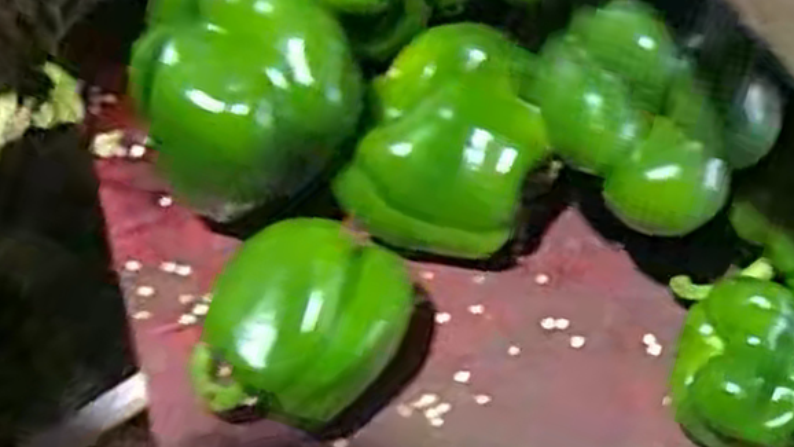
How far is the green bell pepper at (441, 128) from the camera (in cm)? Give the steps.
Edges: (496, 30), (402, 252)
Physical size ~ 9.9 cm
Size in the image = sqrt((496 - 402)**2 + (252 - 30)**2) = 241 px
Focal length ~ 1050 px
Depth = focal length * physical size / size in the image = 1050 * 9.9 / 241 = 43.1 cm
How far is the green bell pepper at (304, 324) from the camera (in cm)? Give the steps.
Edges: (202, 319), (415, 317)
Physical size ~ 8.1 cm
Size in the image = sqrt((415 - 202)**2 + (319 - 317)**2) = 213 px
Depth = focal length * physical size / size in the image = 1050 * 8.1 / 213 = 39.9 cm
